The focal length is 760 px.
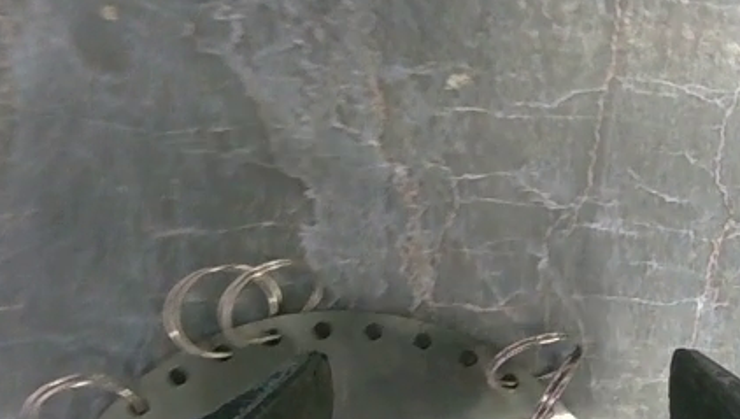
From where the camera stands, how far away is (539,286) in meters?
0.172

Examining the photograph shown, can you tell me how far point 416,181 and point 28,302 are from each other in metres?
0.090

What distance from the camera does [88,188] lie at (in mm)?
178

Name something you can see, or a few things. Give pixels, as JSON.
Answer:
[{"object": "keyring", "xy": [497, 365]}]

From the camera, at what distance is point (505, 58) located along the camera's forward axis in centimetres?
16.7

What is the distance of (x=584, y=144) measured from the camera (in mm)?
168

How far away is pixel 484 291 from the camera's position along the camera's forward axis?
0.174 meters

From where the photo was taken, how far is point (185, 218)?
0.581 ft

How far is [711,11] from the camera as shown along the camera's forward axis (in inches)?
6.39

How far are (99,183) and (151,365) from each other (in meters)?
0.042

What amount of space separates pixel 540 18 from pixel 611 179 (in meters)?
0.039

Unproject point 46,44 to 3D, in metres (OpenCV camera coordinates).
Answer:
(-0.066, -0.034, 0.175)

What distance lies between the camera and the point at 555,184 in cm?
16.9

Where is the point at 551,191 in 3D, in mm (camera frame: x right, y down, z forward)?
(41, -4, 170)

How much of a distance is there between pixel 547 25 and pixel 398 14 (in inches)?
1.28
